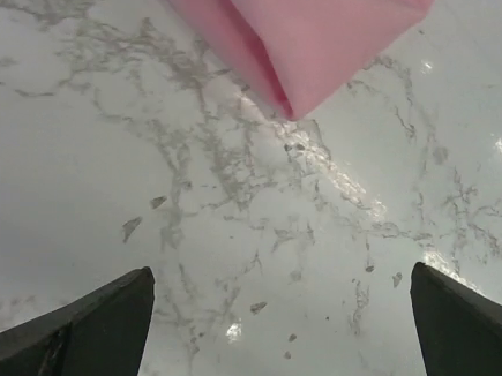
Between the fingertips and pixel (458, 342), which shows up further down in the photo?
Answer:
Pixel (458, 342).
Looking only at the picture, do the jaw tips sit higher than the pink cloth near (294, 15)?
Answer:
No.
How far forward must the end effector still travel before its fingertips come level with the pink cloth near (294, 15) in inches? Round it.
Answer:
Approx. 5in.
